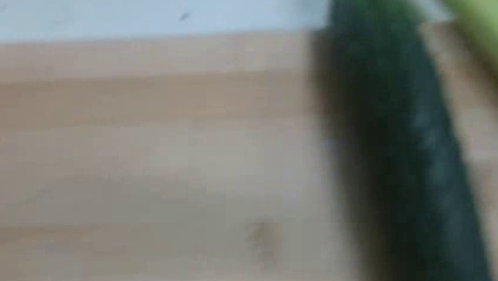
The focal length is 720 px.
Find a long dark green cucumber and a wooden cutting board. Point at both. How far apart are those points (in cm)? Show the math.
Long dark green cucumber: at (391, 89), depth ≈ 29.1 cm
Wooden cutting board: at (151, 199), depth ≈ 31.9 cm
Offset across the image ≈ 10.5 cm
Depth offset = 31.9 - 29.1 = 2.8 cm
Straight-line distance = √(offset across the image² + depth offset²) = √(10.5² + 2.8²) = 10.9 cm
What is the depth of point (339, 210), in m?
0.314
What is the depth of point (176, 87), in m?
0.331
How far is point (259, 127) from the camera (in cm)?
32.4
